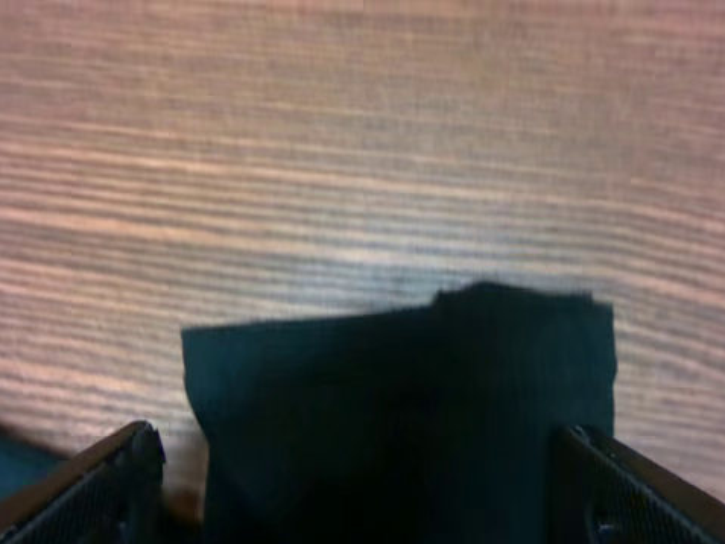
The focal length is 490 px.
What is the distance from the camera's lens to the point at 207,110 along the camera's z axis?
148 mm

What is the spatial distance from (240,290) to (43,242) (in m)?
0.059

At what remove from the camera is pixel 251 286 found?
0.133 metres

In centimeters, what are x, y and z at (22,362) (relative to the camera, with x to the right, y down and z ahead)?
(-9.0, 2.4, 12.8)

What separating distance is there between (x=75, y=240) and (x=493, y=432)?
0.124 meters

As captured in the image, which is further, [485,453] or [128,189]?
[128,189]

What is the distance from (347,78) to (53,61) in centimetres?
9.4

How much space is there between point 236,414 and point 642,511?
8.9 centimetres

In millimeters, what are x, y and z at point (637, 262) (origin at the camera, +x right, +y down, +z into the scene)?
(74, -3, 132)

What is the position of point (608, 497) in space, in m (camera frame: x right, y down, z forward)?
(0.038, 0.035, 0.077)

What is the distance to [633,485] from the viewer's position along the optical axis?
70mm

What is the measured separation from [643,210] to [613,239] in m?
0.013

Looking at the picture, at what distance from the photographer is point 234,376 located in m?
0.125

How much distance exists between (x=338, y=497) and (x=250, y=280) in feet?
0.195

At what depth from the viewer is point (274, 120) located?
146 mm

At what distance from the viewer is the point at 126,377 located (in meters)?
0.127

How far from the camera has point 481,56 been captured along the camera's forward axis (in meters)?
0.151

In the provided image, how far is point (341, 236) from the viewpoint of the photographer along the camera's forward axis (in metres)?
0.136

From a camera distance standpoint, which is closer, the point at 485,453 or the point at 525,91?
the point at 485,453

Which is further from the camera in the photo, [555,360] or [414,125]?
[414,125]

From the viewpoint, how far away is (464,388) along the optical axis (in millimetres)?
124
